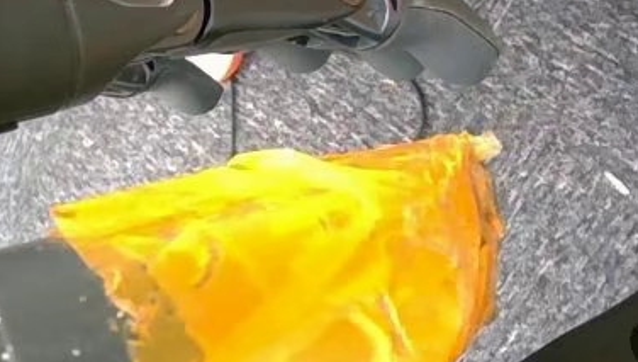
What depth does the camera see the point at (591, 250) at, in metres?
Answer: 0.561
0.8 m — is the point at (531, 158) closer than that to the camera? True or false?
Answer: true
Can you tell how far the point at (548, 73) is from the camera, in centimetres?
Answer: 59.4
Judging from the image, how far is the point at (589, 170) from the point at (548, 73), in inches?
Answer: 3.3
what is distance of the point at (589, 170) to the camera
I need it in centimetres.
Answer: 56.9
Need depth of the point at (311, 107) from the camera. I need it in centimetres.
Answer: 71.8
